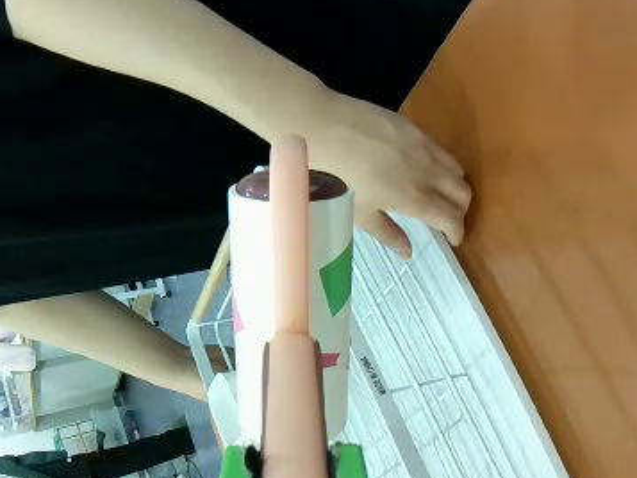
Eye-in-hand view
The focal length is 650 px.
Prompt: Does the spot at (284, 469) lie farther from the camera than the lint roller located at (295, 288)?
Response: No.

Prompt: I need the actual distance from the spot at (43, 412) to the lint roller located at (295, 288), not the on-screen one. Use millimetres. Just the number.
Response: 6042

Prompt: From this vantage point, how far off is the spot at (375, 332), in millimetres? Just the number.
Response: 637

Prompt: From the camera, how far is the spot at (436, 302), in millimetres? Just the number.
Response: 557

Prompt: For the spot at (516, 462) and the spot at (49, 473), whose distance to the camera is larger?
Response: spot at (49, 473)

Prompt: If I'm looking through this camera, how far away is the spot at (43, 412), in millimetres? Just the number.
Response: 5447

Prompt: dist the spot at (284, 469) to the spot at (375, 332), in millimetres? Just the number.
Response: 511

